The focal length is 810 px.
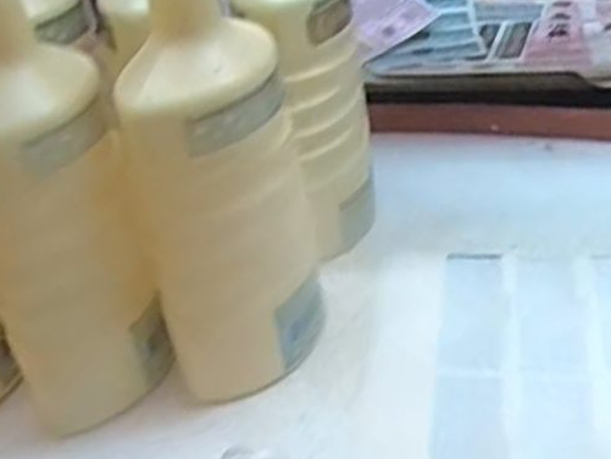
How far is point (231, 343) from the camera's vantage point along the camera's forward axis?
1.339 feet

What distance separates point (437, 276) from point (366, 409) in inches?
4.23

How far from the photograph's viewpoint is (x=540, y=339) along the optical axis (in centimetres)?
43.5

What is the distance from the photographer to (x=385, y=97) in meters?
0.651

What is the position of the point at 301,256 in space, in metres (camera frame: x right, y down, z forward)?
(-0.002, 0.014, 0.413)

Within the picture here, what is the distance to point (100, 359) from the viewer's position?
1.365ft

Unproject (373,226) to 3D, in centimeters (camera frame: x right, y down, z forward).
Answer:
(4.4, -0.2, 52.6)

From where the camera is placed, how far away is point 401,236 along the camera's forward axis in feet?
1.700

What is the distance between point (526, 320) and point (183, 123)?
22.5 centimetres

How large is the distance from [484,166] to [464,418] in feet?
0.696

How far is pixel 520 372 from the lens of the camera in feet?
1.377

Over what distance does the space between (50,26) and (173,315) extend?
0.185 meters

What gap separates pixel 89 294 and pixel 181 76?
119 mm

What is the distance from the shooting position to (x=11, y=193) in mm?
355

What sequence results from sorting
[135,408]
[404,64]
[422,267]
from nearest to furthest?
[135,408] → [422,267] → [404,64]

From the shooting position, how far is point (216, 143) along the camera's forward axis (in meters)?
0.355

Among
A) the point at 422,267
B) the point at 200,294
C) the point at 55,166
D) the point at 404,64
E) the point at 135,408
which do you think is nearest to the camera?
the point at 55,166

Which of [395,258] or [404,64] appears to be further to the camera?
[404,64]

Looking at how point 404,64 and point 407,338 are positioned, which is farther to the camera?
point 404,64

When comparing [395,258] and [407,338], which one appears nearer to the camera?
[407,338]

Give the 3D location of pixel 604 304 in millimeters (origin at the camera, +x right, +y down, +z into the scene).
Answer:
(166, 42, 447)

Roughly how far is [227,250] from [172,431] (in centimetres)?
10.3

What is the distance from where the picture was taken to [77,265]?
386 millimetres
